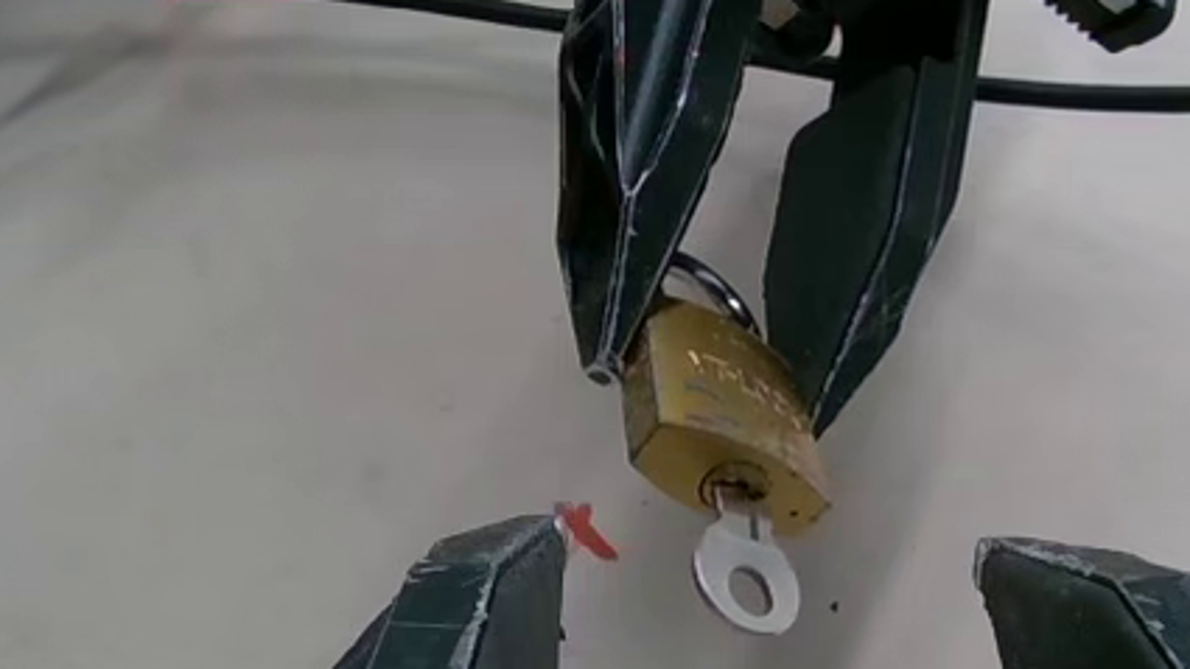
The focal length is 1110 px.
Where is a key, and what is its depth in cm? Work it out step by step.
Pixel: (749, 572)
Opposite edges: (698, 583), (778, 547)
Apparent size = √((778 - 698)² + (583 - 547)²) = 88 px
Physical size ≈ 1.1 cm
Distance = focal length · physical size / apparent size = 1110 · 1.1 / 88 = 13.9 cm
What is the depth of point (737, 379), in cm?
13.8
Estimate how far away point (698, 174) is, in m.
0.129
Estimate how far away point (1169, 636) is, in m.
0.073
